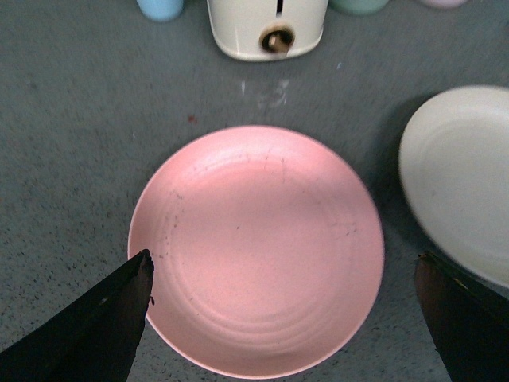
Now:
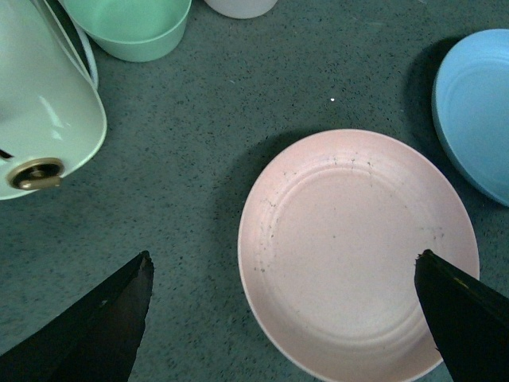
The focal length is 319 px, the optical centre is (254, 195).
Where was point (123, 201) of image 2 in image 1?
[320, 87]
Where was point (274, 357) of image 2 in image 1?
[410, 231]
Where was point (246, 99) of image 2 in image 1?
[428, 52]
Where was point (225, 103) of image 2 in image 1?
[411, 49]
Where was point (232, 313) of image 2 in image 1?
[383, 186]
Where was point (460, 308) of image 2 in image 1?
on the gripper
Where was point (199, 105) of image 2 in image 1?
[390, 45]
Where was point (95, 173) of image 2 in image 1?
[305, 65]
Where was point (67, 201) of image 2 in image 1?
[282, 75]
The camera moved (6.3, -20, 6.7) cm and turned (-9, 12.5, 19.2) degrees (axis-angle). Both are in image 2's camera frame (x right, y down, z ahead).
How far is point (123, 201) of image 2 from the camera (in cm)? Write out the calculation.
Match in image 1: (320, 87)
Lens distortion: small
With the camera's turn undone = (320, 87) rotated by (9, -12.5, -19.2) degrees = (203, 24)
Shift in y = 24 - 201 = -177 px
Pixels from centre = 24 - 195 = -171 px
Depth = (focal length * move down - pixels from centre * move ahead) / shift = (319 * (-20) - (-171) * 6.7) / (-177) = (-6380 - (-1145.7)) / (-177) = -5234.3 / (-177) = 29.6 cm
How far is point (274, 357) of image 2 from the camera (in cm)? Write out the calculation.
Match in image 1: (410, 231)
Lens distortion: small
With the camera's turn undone = (410, 231) rotated by (9, -12.5, -19.2) degrees = (327, 142)
Shift in y = 142 - 357 = -215 px
Pixels from centre = 142 - 195 = -53 px
Depth = (focal length * move down - pixels from centre * move ahead) / shift = (319 * (-20) - (-53) * 6.7) / (-215) = (-6380 - (-355.1)) / (-215) = -6024.9 / (-215) = 28.0 cm
